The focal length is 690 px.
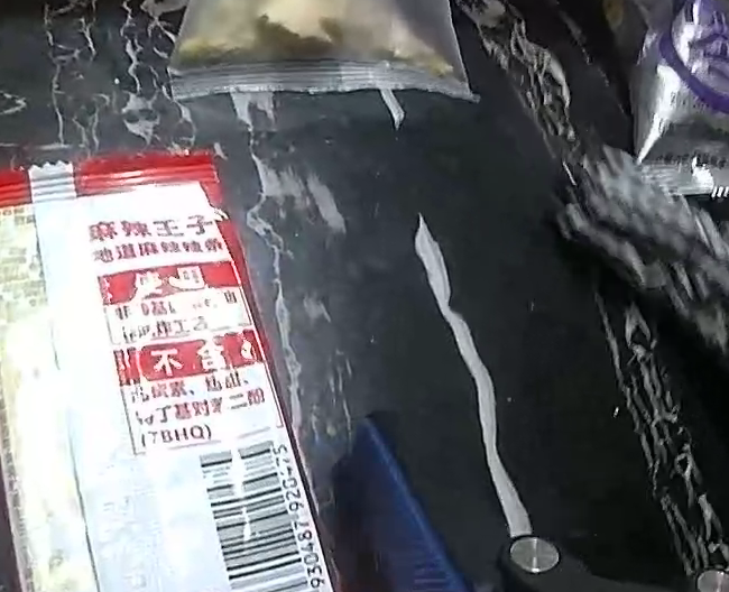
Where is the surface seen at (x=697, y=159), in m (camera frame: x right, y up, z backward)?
(0.116, 0.041, -0.211)

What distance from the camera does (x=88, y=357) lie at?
0.402ft

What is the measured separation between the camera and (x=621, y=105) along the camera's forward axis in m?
0.235

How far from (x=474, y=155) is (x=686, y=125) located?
0.263 feet

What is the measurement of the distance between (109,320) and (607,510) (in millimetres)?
119

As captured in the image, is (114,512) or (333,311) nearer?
(114,512)

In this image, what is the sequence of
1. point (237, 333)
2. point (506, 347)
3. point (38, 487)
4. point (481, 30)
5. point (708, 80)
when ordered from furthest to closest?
point (481, 30) → point (708, 80) → point (506, 347) → point (237, 333) → point (38, 487)

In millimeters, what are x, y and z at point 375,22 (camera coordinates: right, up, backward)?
(6, 75, -183)

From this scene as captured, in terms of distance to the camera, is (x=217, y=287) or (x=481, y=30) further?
(x=481, y=30)

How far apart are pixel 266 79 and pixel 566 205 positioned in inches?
3.62

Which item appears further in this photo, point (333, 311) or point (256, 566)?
point (333, 311)

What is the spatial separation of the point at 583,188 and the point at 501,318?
50 millimetres

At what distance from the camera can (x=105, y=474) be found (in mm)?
113

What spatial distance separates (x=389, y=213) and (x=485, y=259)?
0.027m

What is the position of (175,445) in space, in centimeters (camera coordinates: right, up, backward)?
(-3.3, -2.8, -12.1)

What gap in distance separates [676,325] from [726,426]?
33 millimetres

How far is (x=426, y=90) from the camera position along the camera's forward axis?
7.92 inches

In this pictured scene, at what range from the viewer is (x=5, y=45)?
0.160 m

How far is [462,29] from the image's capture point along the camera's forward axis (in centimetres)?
22.6

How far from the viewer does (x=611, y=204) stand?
0.181m

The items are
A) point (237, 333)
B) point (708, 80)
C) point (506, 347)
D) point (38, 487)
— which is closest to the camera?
point (38, 487)

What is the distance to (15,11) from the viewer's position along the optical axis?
0.168m

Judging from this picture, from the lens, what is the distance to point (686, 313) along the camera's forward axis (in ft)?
0.580
